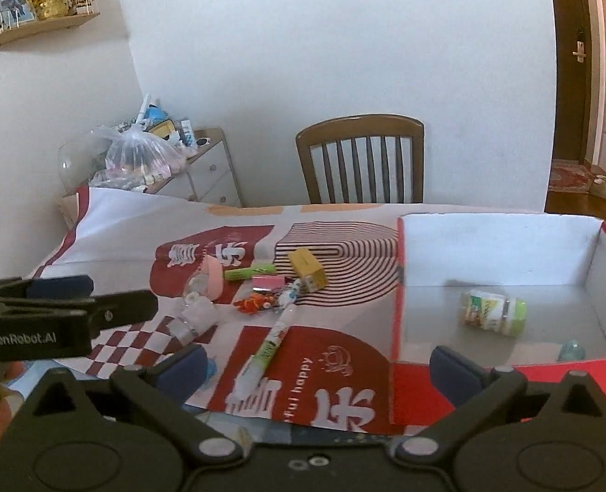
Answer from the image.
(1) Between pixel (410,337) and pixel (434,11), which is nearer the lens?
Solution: Pixel (410,337)
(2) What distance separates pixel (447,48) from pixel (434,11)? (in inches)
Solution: ~5.5 in
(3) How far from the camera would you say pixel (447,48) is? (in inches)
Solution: ~37.4 in
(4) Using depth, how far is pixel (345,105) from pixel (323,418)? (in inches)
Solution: ~43.2 in
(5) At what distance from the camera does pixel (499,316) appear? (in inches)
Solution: ~12.7 in
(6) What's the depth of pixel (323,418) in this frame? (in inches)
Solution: ~12.2 in
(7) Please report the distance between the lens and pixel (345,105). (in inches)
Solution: ~45.7 in
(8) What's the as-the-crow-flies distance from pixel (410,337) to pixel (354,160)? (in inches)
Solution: ~38.9 in
